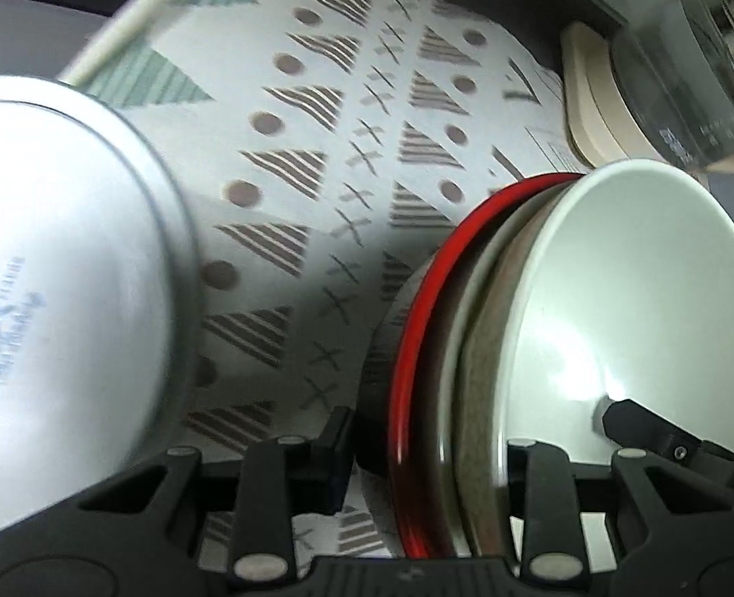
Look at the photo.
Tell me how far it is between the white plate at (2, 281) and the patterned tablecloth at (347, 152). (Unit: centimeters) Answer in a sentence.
The distance separating the white plate at (2, 281) and the patterned tablecloth at (347, 152) is roughly 19.3 cm.

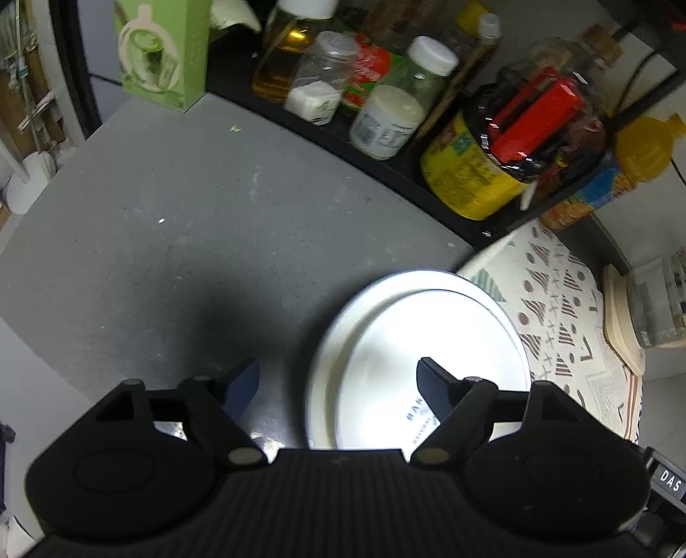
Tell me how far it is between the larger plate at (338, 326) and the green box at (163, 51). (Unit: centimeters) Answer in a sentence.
The distance separating the larger plate at (338, 326) and the green box at (163, 51) is roughly 26.8 cm.

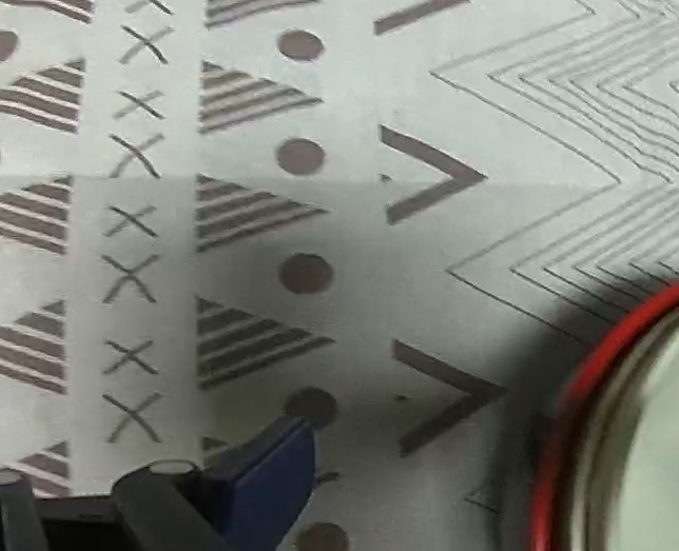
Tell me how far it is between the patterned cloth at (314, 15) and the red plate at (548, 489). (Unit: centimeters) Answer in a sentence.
The distance separating the patterned cloth at (314, 15) and the red plate at (548, 489) is roughly 19.6 cm.

